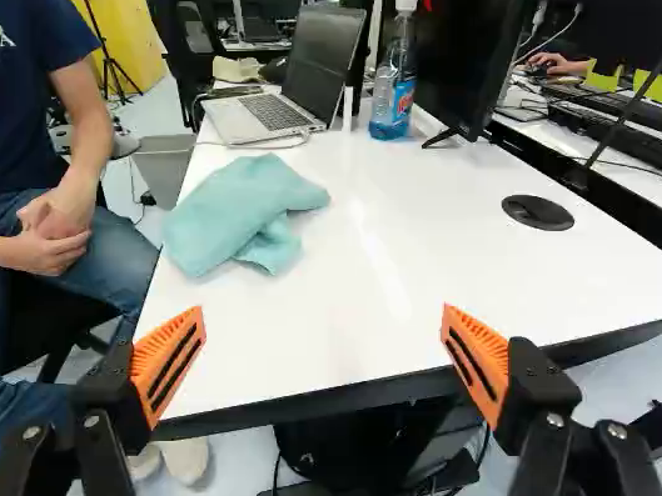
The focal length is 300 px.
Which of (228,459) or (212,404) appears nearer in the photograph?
(212,404)

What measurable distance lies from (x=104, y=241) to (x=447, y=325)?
2.313 ft

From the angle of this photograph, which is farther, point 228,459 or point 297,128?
point 228,459

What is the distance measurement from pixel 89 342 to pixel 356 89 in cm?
116.9

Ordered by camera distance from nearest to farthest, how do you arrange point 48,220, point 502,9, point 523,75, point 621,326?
point 621,326 < point 502,9 < point 48,220 < point 523,75

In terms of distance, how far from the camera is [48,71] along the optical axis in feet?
1.790

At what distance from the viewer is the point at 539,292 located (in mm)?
317

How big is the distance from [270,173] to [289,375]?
0.303 metres

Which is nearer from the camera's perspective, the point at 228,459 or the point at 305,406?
the point at 305,406

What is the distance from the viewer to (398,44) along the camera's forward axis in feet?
1.780

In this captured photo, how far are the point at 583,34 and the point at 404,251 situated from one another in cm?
66.9

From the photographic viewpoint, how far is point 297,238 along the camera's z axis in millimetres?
349

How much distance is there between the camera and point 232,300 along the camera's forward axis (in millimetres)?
293

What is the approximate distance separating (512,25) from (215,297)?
0.528m

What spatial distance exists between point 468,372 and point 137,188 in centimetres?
232.8

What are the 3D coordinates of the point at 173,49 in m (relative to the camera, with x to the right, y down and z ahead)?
(-0.693, -0.875, 1.275)

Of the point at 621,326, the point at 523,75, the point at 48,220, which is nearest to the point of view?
the point at 621,326

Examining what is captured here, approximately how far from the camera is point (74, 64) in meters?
0.553

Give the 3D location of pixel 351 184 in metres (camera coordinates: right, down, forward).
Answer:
(0.032, -0.103, 0.483)

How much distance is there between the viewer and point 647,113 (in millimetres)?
698

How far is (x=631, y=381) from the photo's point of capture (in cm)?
104.7

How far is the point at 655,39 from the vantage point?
0.502m

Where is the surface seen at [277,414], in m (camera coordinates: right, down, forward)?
(-0.042, 0.131, 0.233)
